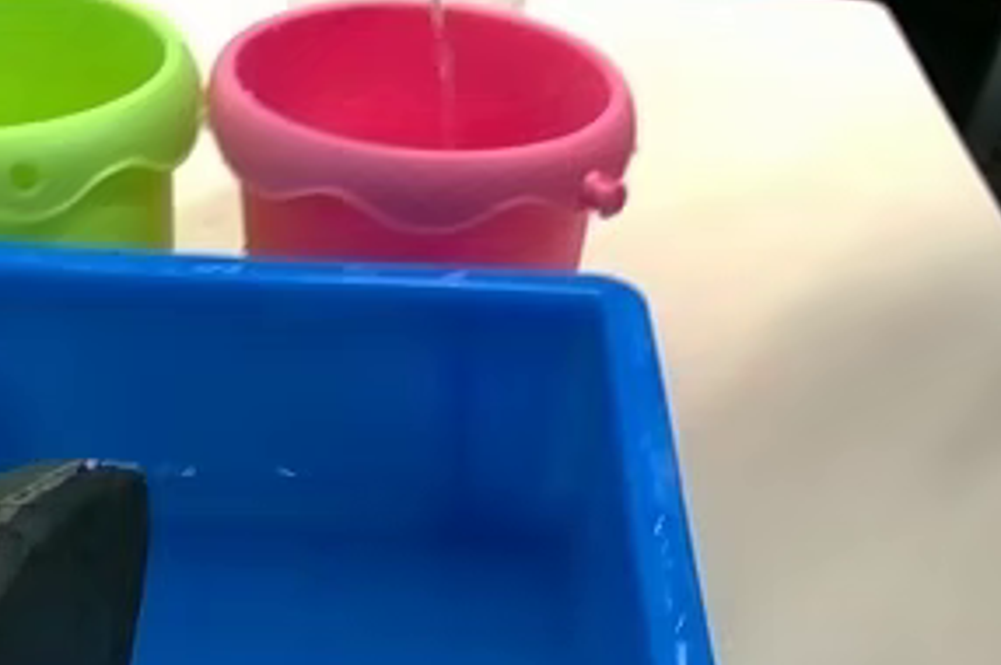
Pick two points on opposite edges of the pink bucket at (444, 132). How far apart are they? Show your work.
True span ≈ 10.4 cm
Edges: (213, 123), (632, 141)
Apparent span = √((632 − 213)² + (141 − 123)²) = 419 px
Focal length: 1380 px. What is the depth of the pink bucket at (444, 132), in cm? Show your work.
Distance from the camera = focal length × true span / apparent span = 1380 × 10.4 / 419 = 34.3 cm
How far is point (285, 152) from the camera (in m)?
0.33
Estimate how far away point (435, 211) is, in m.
0.33
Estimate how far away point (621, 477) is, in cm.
26.2
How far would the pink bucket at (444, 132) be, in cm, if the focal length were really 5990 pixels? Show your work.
Distance from the camera = focal length × true span / apparent span = 5990 × 10.4 / 419 = 148.7 cm
